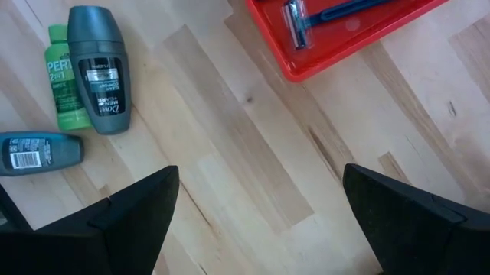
After releasing the razor located at (297, 23), which way in the camera image should the wrist move to get to the grey bottle located at (99, 69), right or left?
A) left
B) right
A
To make the centring error on the green tube located at (60, 76) worse, should the camera be rotated right or left?
A) left
B) right
B
A person faces the camera. To push the green tube located at (60, 76) toward the razor located at (297, 23), which way should they slide it, their left or right?
A) right
B) left
B
Trimming one side off the image so that the grey bottle located at (99, 69) is cut out, which side goes, the left or right?
A) left
B) right
A
